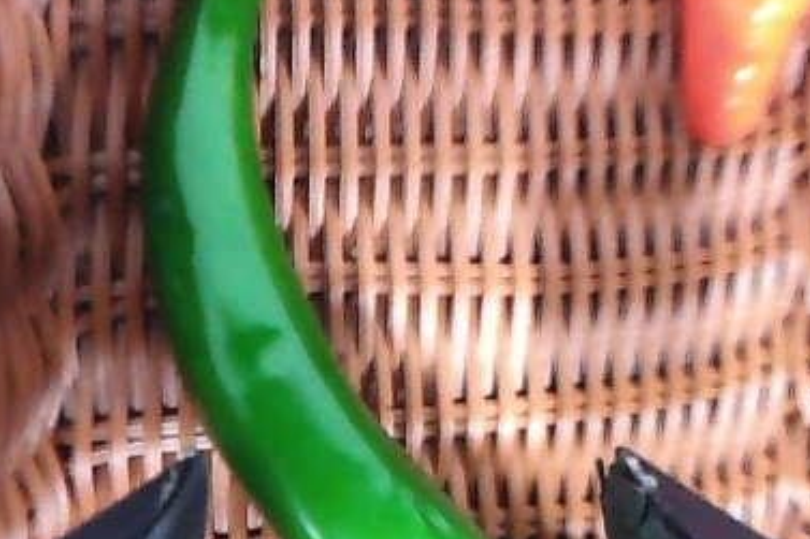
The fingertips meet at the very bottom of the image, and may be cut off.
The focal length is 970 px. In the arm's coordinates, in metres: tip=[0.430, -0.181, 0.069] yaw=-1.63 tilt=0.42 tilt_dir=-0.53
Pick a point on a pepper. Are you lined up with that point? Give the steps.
Pepper: pixel (299, 434)
Where the gripper would land: (397, 499)
Error right in the image ≈ -0.014 m
Error up in the image ≈ 0.009 m
Image right, in the arm's axes = (cos(yaw), sin(yaw)) = (cos(-1.63), sin(-1.63)) = (-0.059, -0.998)
Image up, in the arm's axes = (-sin(yaw), cos(yaw)) = (0.998, -0.059)
Move = error right · image right + error up · image up = -0.014 · (-0.059, -0.998) + 0.009 · (0.998, -0.059) = (0.010, 0.013) m
Target = tip + move = (0.430, -0.181) + (0.010, 0.013) = (0.440, -0.168) m
Length of the move = √(0.010² + 0.013²) = 0.016 m
Lined up (within 0.02 m)? 0.016 < 0.02, so yes
